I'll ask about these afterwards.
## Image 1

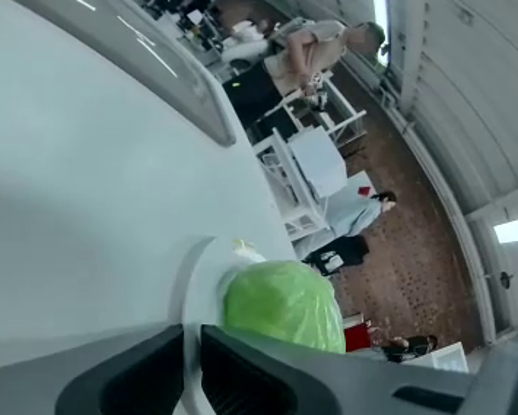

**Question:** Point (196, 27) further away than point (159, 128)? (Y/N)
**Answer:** Y.

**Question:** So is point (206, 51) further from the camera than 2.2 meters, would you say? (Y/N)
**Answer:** Y.

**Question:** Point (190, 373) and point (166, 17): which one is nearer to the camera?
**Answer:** point (190, 373)

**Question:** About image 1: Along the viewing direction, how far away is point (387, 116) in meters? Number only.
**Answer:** 3.78

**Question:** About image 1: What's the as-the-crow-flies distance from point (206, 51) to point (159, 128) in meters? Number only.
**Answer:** 3.54

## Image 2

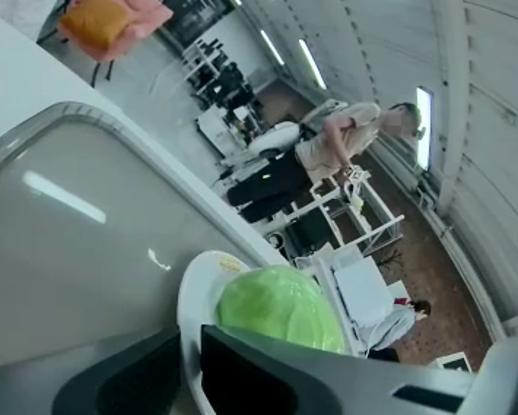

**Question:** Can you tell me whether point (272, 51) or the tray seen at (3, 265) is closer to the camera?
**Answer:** tray seen at (3, 265)

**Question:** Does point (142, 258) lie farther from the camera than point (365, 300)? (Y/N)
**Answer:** N.

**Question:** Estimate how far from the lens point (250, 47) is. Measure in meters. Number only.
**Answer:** 5.23

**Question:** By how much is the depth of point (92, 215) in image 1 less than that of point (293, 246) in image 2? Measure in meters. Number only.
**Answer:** 3.49

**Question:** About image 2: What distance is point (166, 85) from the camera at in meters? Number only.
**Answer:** 3.14

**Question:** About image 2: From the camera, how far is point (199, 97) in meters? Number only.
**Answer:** 4.71

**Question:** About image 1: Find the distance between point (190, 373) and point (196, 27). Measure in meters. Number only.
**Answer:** 3.98

